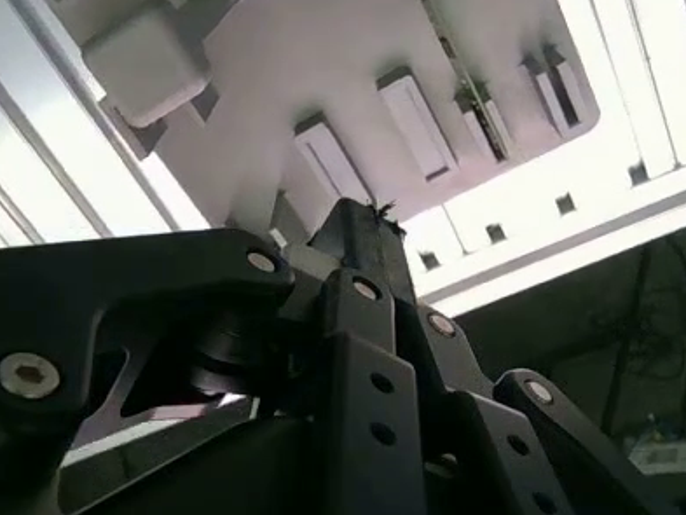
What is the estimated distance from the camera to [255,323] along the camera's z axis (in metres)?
0.11

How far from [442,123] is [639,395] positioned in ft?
4.42

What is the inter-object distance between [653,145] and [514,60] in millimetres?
92

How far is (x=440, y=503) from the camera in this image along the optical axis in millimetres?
88

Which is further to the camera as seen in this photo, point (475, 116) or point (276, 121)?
point (276, 121)

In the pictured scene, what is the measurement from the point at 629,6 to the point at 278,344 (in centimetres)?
29.6

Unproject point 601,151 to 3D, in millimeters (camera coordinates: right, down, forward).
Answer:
(135, -56, 368)

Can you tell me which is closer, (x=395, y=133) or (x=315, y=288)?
(x=315, y=288)

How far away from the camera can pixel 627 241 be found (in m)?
0.39

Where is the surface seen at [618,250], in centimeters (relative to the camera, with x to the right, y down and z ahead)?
(15.5, -0.4, 39.4)

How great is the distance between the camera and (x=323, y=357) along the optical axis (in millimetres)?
98

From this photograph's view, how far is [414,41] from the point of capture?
1.089 ft

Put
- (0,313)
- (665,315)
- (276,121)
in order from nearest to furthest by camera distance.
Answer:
(0,313)
(276,121)
(665,315)

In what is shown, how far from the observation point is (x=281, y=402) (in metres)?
0.11

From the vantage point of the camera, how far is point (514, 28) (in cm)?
32.9

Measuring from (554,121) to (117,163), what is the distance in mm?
226

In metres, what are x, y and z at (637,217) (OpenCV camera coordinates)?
(0.162, -0.022, 0.386)

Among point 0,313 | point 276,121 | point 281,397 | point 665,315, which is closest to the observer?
point 0,313

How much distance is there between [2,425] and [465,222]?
34.3cm

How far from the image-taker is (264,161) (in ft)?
1.19

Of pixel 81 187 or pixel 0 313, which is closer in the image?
pixel 0 313

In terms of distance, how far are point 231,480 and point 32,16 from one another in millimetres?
327

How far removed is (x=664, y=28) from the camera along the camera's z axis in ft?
1.10
